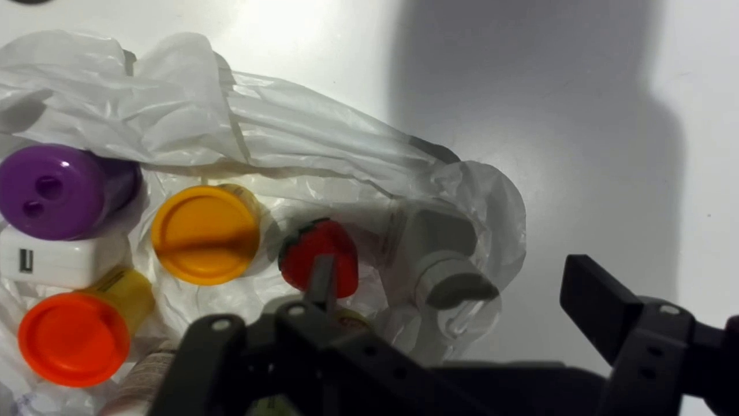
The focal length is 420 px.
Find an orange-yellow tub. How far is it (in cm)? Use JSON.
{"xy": [206, 233], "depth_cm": 21.2}
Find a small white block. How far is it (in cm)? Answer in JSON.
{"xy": [63, 260], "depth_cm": 21.3}
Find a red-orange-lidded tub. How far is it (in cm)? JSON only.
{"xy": [74, 339], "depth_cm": 21.8}
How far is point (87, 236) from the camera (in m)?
0.219
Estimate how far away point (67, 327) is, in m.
0.217
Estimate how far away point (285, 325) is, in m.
0.109
